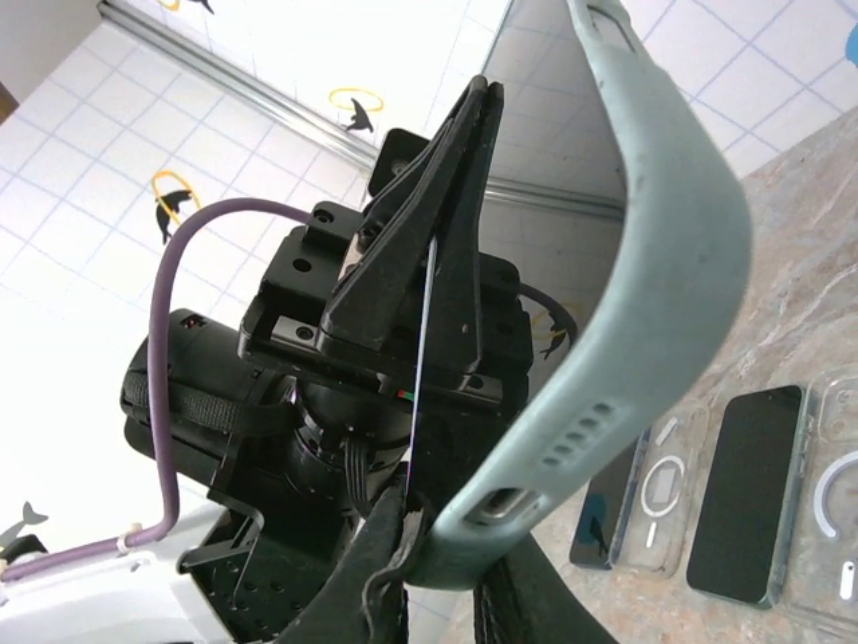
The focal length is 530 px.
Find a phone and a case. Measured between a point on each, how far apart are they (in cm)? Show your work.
Phone: at (738, 562), depth ≈ 32.6 cm
Case: at (653, 542), depth ≈ 41.7 cm
Offset in the image plane ≈ 2.9 cm
Depth offset = 41.7 - 32.6 = 9.1 cm
Distance = sqrt(offset in the image plane^2 + depth offset^2) = sqrt(2.9^2 + 9.1^2) = 9.6 cm
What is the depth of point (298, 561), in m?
0.230
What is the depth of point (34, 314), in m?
0.745
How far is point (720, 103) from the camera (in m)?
0.548
